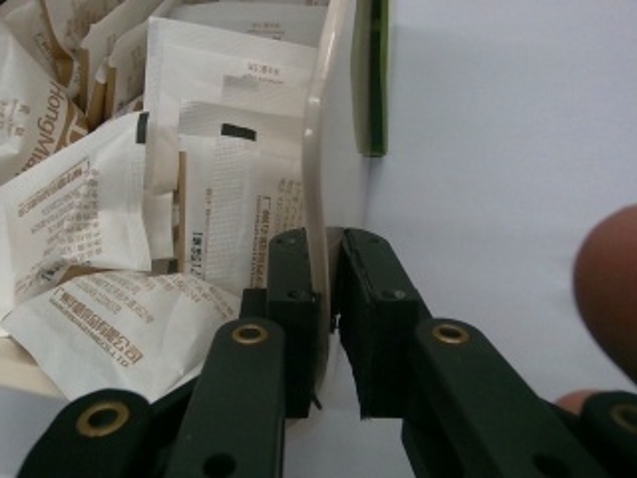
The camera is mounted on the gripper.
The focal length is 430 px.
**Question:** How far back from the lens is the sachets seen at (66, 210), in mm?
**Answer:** roughly 109 mm

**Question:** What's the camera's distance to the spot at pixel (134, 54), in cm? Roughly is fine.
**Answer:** roughly 15 cm

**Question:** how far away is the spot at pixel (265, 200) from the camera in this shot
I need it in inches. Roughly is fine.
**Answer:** roughly 4 in

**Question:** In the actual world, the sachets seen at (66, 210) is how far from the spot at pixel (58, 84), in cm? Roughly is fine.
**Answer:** roughly 7 cm

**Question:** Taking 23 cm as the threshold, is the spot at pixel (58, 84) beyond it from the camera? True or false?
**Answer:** false

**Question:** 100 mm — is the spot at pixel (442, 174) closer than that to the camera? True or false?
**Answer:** false

